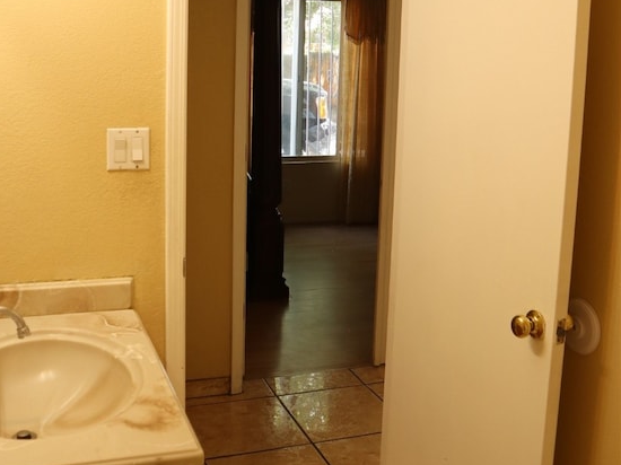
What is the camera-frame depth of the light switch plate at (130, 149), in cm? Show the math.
Edge pixels: (127, 127), (127, 171)
Real size across the view ≈ 12.4 cm
Size in pixels = 171 - 127 = 44 px
Focal length ≈ 710 px
Depth = focal length × real size / size in pixels = 710 × 12.4 / 44 = 200.1 cm
